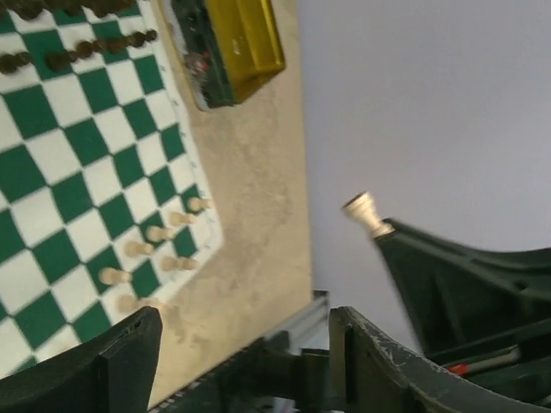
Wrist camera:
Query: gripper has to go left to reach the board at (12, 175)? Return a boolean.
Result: true
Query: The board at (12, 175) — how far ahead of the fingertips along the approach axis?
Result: 17.2 cm
